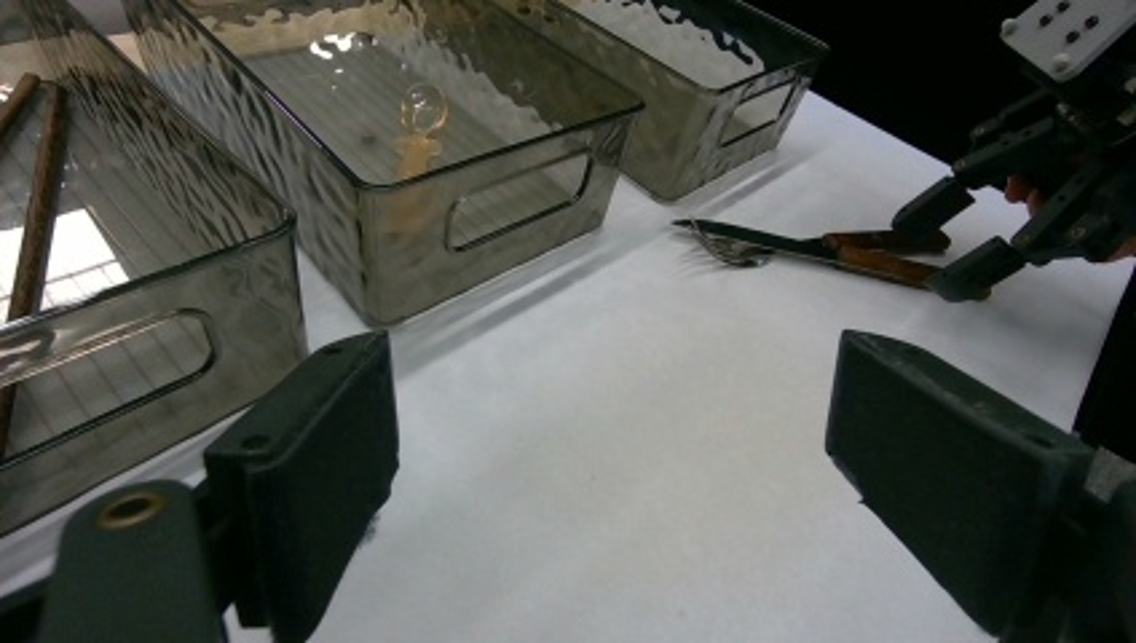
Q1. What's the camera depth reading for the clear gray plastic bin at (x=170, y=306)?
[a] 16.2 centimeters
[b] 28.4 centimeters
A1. a

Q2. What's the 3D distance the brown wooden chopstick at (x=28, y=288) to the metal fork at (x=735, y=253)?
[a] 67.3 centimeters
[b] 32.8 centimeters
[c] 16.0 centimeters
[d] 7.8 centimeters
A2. b

